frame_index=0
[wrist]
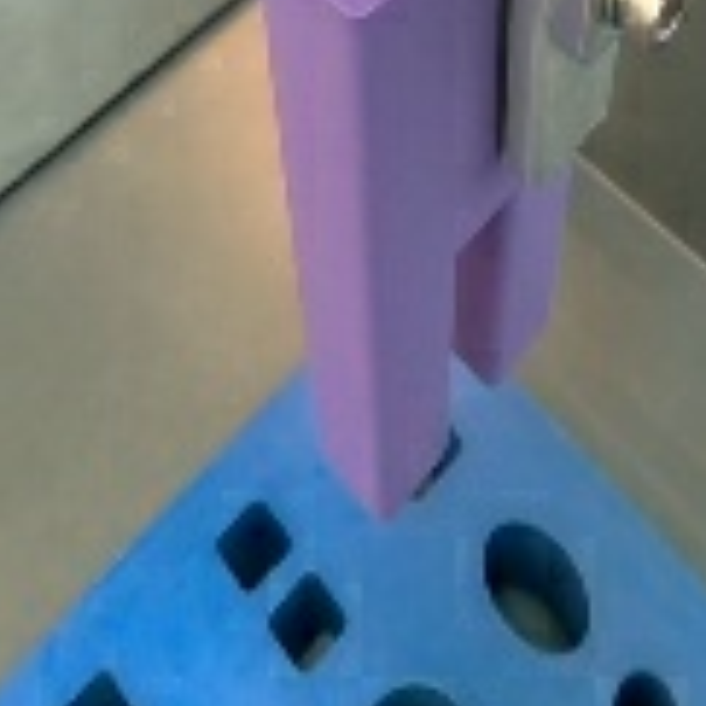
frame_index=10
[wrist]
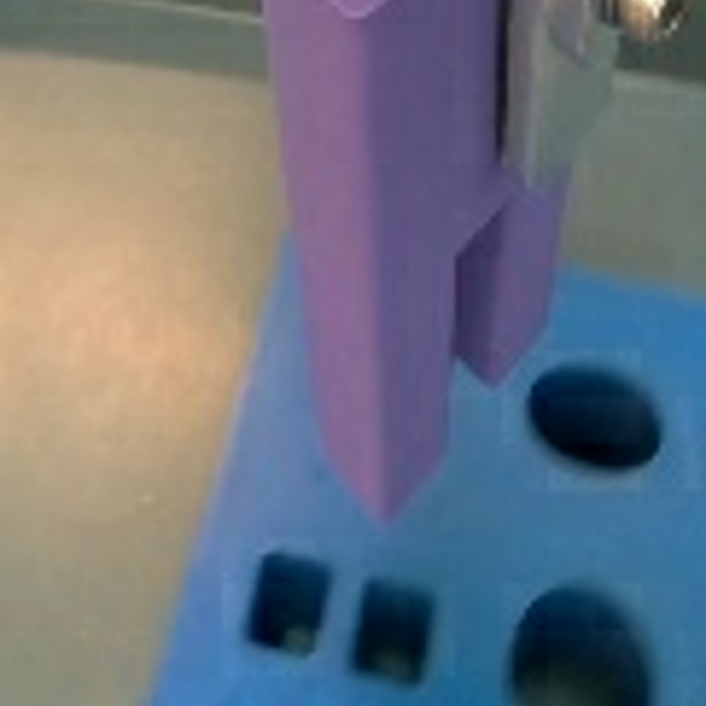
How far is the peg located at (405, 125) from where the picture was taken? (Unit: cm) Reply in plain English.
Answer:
Roughly 12.4 centimetres from the viewpoint.
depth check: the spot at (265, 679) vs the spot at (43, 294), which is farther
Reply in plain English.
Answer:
The more distant is the spot at (43, 294).
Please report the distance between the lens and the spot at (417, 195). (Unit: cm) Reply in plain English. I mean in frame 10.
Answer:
Its depth is about 13.5 centimetres.
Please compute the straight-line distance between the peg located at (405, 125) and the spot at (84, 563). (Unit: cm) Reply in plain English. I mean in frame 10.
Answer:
Roughly 26.4 centimetres.
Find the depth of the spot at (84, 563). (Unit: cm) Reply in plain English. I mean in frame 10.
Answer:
Roughly 35.2 centimetres from the viewpoint.
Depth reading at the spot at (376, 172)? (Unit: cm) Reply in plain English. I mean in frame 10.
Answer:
Close to 12.5 centimetres.
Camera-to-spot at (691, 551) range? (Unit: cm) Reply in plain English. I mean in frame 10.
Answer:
Its depth is about 28.0 centimetres.
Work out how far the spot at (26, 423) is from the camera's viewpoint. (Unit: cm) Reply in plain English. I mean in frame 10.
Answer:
I'd estimate 38.0 centimetres.
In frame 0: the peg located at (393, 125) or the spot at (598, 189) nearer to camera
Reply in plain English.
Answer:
That's the peg located at (393, 125).
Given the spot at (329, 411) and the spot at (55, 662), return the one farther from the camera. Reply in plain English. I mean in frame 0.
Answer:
The spot at (55, 662) is more distant.
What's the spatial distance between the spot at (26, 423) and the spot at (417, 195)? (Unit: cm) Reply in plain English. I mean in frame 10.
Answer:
~28.5 centimetres
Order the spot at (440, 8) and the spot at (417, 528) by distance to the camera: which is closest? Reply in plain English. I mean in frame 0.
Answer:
That would be the spot at (440, 8).
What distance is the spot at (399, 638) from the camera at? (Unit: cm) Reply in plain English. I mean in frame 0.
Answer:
34.2 centimetres, roughly.
